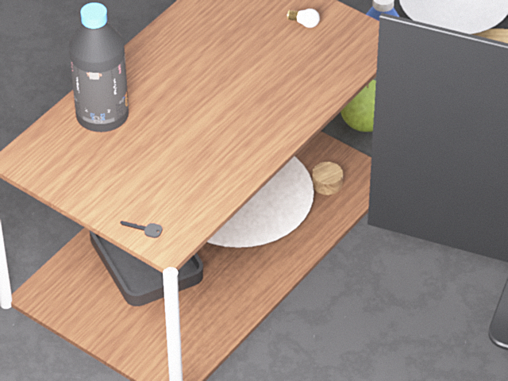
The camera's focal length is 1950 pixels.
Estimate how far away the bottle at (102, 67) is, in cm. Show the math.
Real size ≈ 6.4 cm
Opposite edges: (71, 70), (124, 65)
Apparent size = √((124 - 71)² + (70 - 65)²) = 53 px
Depth = focal length · real size / apparent size = 1950 · 6.4 / 53 = 235.5 cm
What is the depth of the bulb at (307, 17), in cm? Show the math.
Real size ≈ 4.2 cm
Opposite edges: (289, 11), (318, 21)
Apparent size = √((318 - 289)² + (21 - 11)²) = 31 px
Depth = focal length · real size / apparent size = 1950 · 4.2 / 31 = 264.2 cm
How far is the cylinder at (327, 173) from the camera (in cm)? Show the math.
Real size ≈ 4.6 cm
Opposite edges: (327, 162), (327, 194)
Apparent size = 194 - 162 = 32 px
Depth = focal length · real size / apparent size = 1950 · 4.6 / 32 = 280.3 cm
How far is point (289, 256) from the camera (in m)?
2.631
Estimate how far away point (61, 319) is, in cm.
255.8
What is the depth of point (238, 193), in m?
2.357
